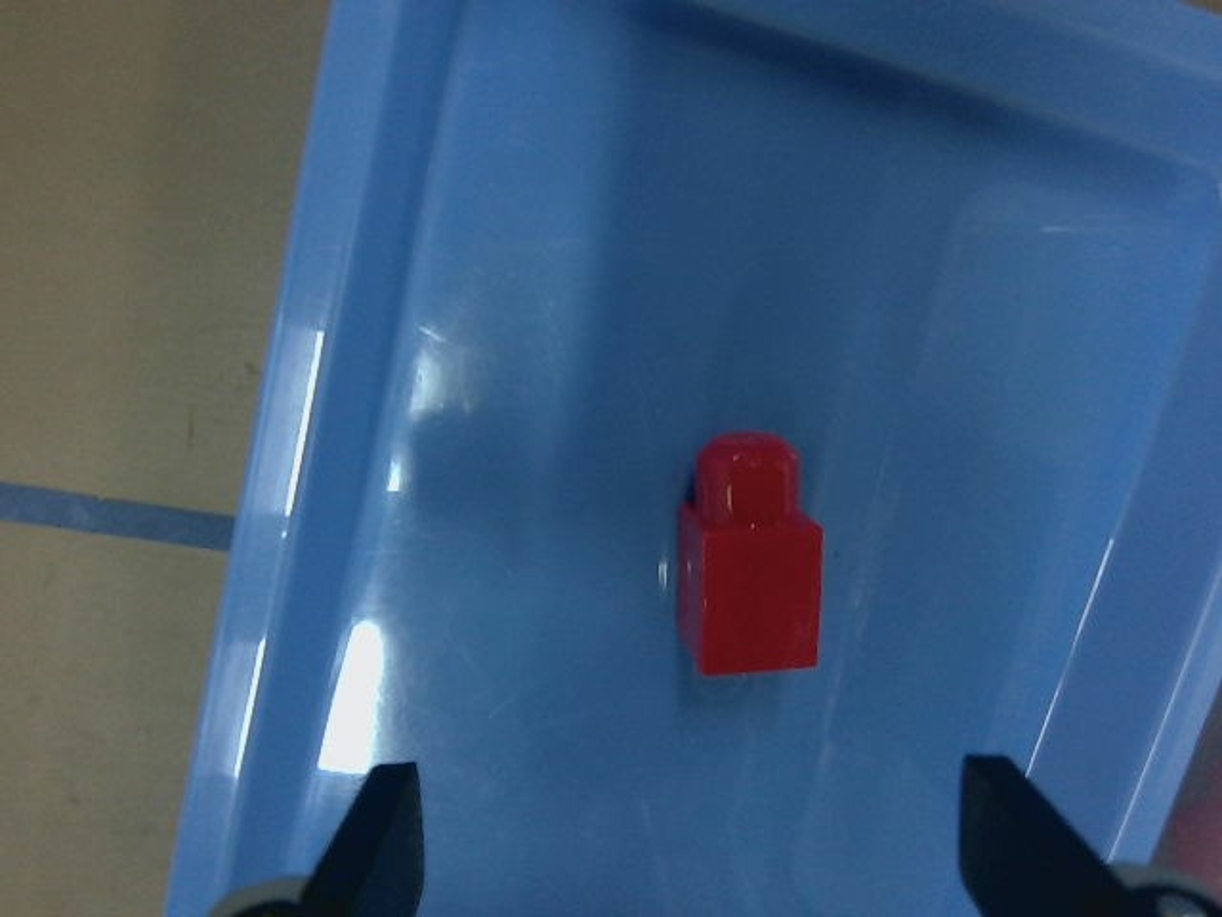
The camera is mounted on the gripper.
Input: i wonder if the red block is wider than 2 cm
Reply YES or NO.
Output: YES
